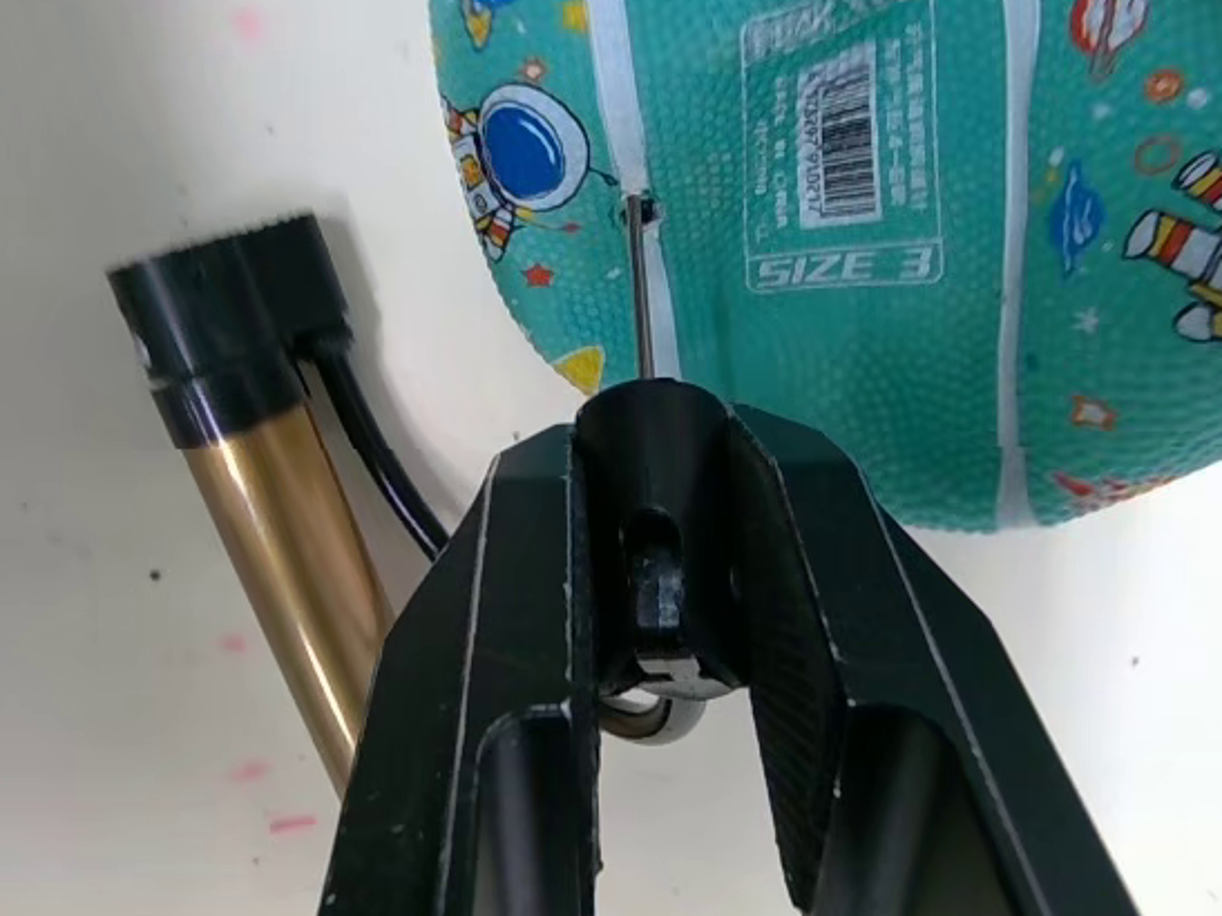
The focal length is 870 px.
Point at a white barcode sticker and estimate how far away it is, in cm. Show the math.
Position in the image: (838, 65)
Endpoints: (744, 124), (934, 117)
Size in pixels = sqrt((934 - 744)^2 + (124 - 117)^2) = 190 px
Real size ≈ 3.0 cm
Distance from the camera = focal length * real size / size in pixels = 870 * 3.0 / 190 = 13.7 cm
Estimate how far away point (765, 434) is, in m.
0.086
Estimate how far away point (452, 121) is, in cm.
15.9
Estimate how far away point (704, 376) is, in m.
0.154
